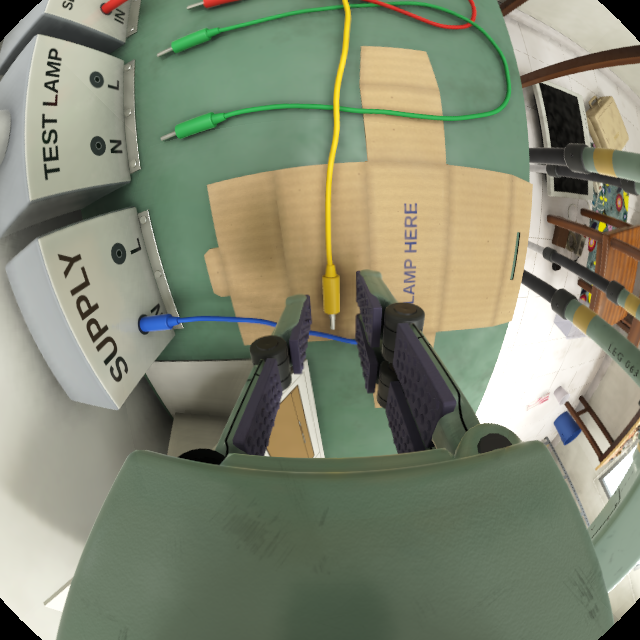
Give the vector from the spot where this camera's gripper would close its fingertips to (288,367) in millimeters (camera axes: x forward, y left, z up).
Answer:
(-30, 20, -18)

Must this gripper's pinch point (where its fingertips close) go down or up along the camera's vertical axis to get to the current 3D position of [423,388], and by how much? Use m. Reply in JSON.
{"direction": "down", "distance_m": 0.016}

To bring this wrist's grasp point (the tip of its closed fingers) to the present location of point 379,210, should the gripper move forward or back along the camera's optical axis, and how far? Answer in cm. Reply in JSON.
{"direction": "forward", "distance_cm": 2.9}

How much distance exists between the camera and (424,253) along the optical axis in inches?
6.79

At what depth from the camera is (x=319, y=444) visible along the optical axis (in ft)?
0.911

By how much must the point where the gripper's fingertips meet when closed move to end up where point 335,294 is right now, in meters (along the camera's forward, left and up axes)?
(0.049, -0.004, 0.020)

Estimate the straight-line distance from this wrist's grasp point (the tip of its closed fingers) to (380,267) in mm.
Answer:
73

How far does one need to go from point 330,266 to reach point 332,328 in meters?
0.050

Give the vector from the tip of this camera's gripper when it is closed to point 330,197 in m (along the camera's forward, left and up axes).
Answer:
(0.022, 0.000, 0.081)

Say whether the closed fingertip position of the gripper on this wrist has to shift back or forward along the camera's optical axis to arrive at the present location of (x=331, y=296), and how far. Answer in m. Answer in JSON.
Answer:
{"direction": "forward", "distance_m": 0.049}

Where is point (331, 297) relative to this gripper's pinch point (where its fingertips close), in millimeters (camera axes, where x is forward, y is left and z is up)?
(49, -1, 17)

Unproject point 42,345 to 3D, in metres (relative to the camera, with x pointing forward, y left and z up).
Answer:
(0.107, 0.204, -0.019)

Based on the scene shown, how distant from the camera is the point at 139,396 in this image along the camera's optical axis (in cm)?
24.6

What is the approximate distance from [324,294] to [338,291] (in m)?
0.010

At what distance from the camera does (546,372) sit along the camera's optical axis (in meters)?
1.290

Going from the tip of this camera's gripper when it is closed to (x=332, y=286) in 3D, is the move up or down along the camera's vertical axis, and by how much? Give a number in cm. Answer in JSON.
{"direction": "up", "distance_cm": 2.5}

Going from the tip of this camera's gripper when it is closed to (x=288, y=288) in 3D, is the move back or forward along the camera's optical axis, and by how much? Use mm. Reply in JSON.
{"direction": "forward", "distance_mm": 60}

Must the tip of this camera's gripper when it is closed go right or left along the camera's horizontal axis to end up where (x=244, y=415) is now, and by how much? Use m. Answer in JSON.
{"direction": "left", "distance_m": 0.028}

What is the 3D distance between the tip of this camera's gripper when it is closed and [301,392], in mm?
112
